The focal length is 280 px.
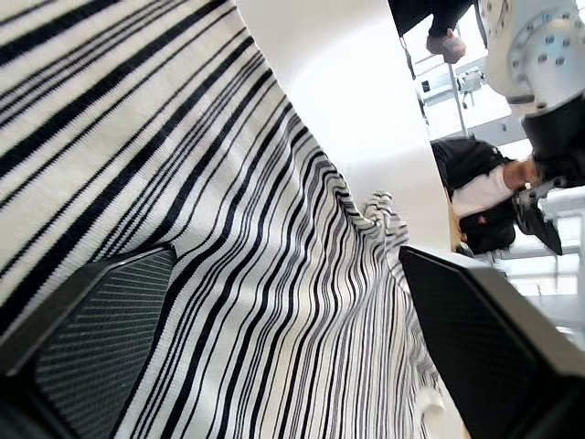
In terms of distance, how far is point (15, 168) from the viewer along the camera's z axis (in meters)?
0.069

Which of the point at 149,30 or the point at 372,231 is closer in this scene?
the point at 149,30

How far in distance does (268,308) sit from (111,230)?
7.6cm

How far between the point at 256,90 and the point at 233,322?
4.33 inches

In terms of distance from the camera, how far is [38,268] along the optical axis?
0.072 m

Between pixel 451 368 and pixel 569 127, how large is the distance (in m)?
0.278

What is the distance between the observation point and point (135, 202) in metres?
0.090

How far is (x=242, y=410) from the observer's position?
12.3cm

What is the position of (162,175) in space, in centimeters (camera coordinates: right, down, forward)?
(-4.4, -2.1, 9.7)

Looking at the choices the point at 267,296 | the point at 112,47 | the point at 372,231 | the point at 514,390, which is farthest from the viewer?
the point at 372,231

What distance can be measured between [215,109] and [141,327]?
0.088 metres

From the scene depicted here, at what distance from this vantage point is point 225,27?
12.3 centimetres

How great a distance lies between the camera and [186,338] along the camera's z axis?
0.346ft

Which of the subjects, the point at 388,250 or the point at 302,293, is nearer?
the point at 302,293

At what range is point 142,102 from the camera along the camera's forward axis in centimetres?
9.3

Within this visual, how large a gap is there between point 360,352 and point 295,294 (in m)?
0.101

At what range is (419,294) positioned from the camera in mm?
89

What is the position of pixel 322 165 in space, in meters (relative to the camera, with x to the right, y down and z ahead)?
(0.021, -0.047, 0.180)

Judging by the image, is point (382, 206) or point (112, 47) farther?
point (382, 206)

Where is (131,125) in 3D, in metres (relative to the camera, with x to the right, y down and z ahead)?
(-0.051, -0.036, 0.090)

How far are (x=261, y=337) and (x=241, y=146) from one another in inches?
3.56

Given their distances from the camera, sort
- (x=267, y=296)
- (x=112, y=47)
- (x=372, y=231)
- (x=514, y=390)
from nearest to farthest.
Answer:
(x=514, y=390) < (x=112, y=47) < (x=267, y=296) < (x=372, y=231)

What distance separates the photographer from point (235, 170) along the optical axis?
12.1cm
